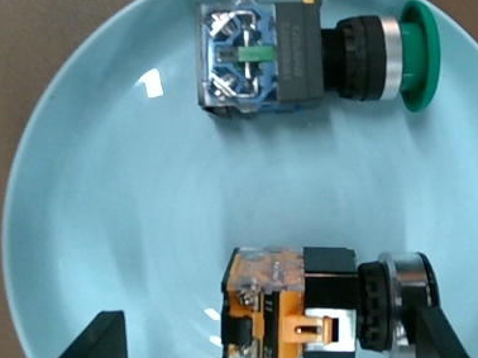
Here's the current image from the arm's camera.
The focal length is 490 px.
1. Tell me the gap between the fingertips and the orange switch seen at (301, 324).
About 20 mm.
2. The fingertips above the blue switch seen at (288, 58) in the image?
No.
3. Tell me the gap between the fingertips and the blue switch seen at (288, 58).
About 86 mm.
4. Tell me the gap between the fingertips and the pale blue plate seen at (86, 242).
About 70 mm.
